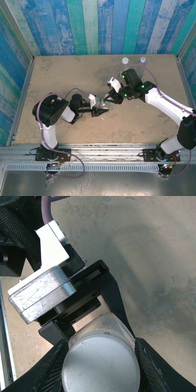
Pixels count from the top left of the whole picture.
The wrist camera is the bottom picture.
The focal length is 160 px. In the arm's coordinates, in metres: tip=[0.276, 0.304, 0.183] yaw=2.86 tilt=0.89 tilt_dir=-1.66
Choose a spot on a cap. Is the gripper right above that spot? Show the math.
Cap: at (99, 364)
Where the gripper would land: (102, 347)
Offset right in the image: about 0.002 m
Offset up in the image: about -0.009 m
Image right, in the arm's axes = (cos(yaw), sin(yaw)) = (cos(2.86), sin(2.86)) = (-0.961, 0.278)
Image up, in the arm's axes = (-sin(yaw), cos(yaw)) = (-0.278, -0.961)
Move = offset right * image right + offset up * image up = 0.002 * (-0.961, 0.278) + (-0.009) * (-0.278, -0.961) = (0.001, 0.009) m
Goal = tip + move = (0.276, 0.304) + (0.001, 0.009) = (0.277, 0.313) m
Length of the move = sqrt(0.001^2 + 0.009^2) = 0.009 m
Lined up (within 0.02 m)? 0.009 < 0.02, so yes
